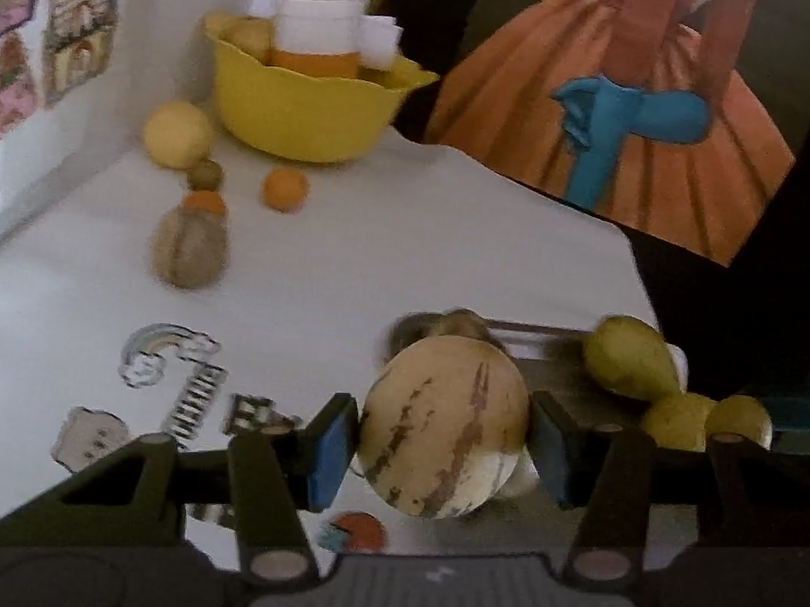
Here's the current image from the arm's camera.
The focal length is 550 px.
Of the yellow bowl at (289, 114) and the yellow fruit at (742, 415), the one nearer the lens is the yellow fruit.
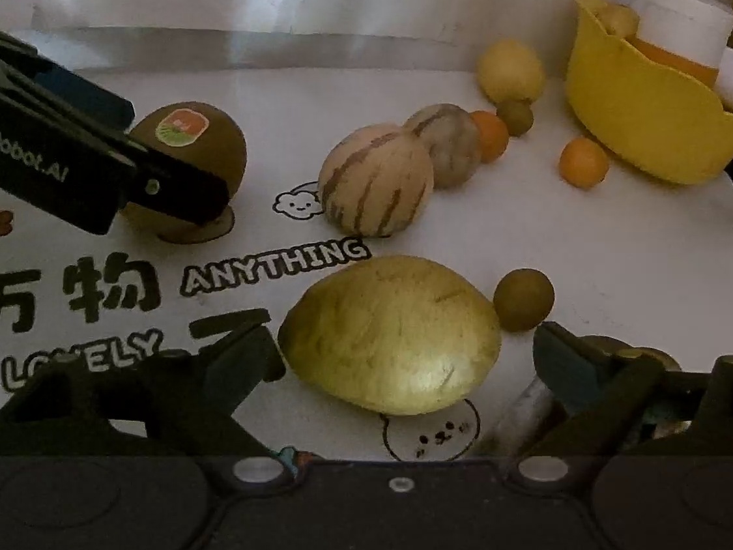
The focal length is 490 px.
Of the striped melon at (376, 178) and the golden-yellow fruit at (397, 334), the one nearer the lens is the golden-yellow fruit.
